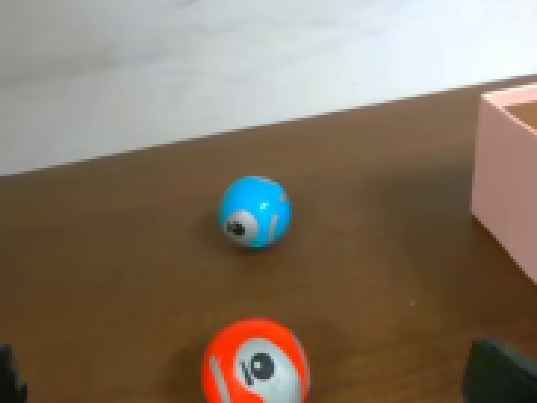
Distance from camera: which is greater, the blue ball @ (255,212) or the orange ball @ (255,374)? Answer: the blue ball
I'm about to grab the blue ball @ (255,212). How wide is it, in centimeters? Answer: approx. 5.7 centimetres
